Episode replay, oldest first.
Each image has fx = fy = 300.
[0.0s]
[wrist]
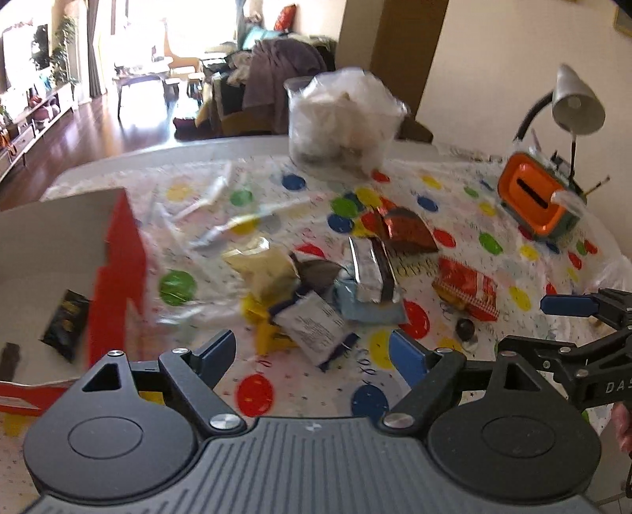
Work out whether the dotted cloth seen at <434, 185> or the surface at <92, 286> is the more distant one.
The dotted cloth seen at <434, 185>.
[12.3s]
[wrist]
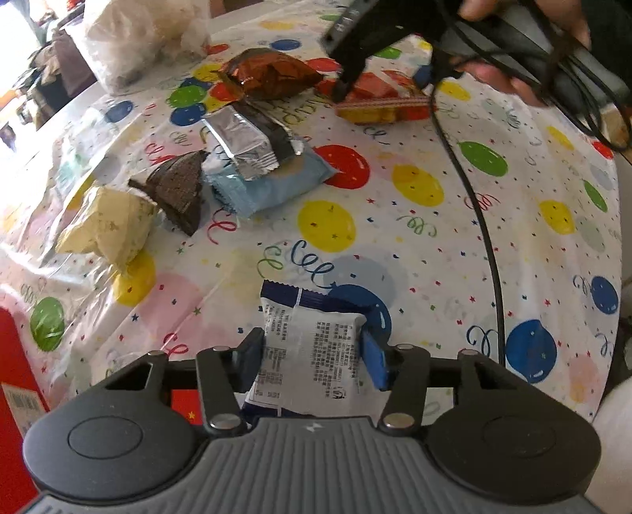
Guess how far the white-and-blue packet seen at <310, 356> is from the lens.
136 millimetres.
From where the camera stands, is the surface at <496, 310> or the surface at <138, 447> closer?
The surface at <138, 447>.
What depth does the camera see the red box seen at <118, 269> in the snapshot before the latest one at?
227 millimetres.
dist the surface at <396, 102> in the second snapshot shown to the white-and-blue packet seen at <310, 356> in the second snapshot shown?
210 millimetres.
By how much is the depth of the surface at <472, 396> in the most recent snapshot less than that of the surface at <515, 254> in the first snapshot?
395 millimetres.
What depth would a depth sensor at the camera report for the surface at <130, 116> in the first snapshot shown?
2551 millimetres.
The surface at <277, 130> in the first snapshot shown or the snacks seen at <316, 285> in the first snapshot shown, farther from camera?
The surface at <277, 130> in the first snapshot shown.
